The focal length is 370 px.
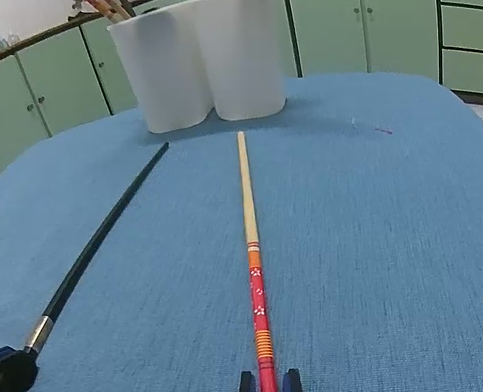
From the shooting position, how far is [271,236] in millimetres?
185

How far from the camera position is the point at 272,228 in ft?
0.626

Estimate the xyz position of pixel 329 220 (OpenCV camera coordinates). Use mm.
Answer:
(44, 12, 186)

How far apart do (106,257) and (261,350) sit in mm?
120

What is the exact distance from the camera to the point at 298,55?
1.879 meters

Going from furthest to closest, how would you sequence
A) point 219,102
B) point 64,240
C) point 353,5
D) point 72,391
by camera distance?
point 353,5, point 219,102, point 64,240, point 72,391

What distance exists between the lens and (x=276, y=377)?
11.6cm

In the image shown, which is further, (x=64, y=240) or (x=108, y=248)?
(x=64, y=240)

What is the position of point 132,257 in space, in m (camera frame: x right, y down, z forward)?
(-0.061, 0.032, 0.198)

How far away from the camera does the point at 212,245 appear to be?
0.190 metres

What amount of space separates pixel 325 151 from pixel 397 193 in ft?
0.237

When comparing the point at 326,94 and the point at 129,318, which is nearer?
the point at 129,318

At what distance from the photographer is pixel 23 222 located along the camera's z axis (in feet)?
0.954

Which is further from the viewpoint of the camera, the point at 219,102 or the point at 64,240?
the point at 219,102

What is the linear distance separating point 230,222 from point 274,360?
0.309ft

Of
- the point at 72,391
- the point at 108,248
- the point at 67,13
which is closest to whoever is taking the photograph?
the point at 72,391

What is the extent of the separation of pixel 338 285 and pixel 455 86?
6.204 ft

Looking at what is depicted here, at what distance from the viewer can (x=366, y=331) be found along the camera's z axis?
0.124 m

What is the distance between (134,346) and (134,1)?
2.337 meters

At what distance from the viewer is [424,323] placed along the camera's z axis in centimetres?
12.1

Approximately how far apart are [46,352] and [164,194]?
0.132m

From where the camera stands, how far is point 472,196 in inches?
7.11

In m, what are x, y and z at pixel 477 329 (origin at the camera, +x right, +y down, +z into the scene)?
(0.088, 0.045, 0.111)
